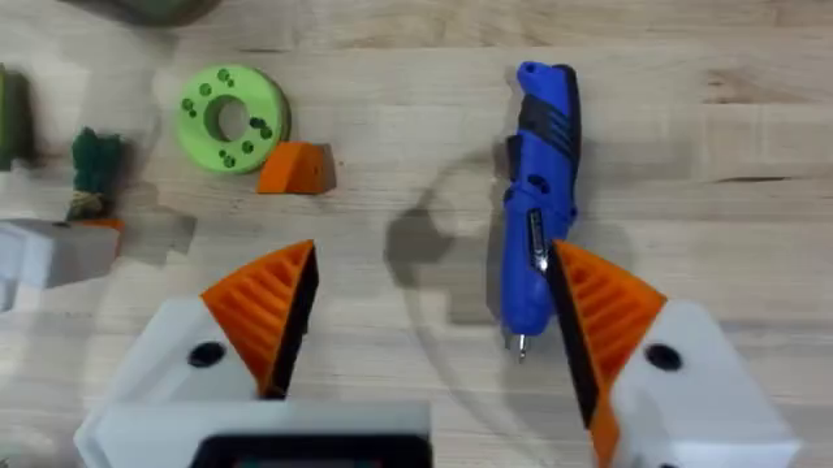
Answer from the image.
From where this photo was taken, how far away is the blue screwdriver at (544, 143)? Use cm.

roughly 34.5 centimetres

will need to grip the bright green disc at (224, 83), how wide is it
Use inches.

roughly 3.5 inches

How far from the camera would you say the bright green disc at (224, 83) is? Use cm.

roughly 38.0 centimetres

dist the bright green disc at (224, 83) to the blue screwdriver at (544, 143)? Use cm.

roughly 25.4 centimetres

